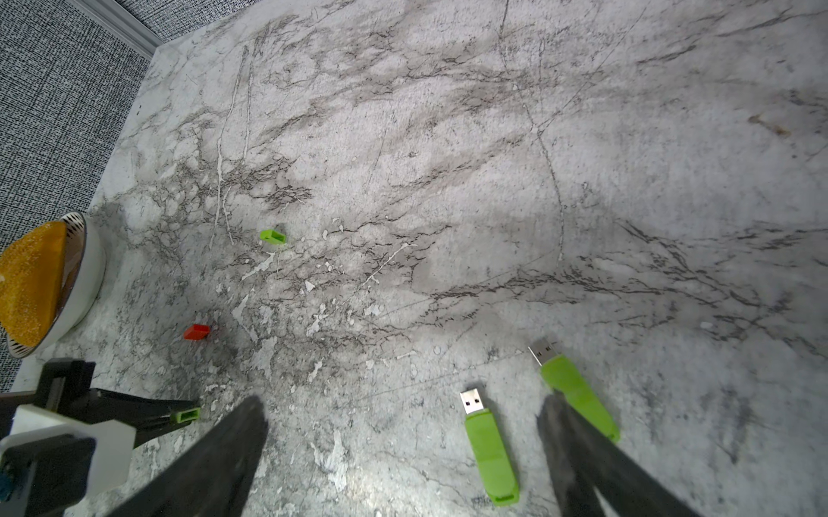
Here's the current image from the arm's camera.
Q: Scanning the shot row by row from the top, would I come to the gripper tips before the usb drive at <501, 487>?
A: yes
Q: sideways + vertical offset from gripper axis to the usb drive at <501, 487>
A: right by 5.5 cm, down by 9.8 cm
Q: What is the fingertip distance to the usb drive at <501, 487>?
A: 11.6 cm
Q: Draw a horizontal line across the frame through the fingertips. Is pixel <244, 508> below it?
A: yes
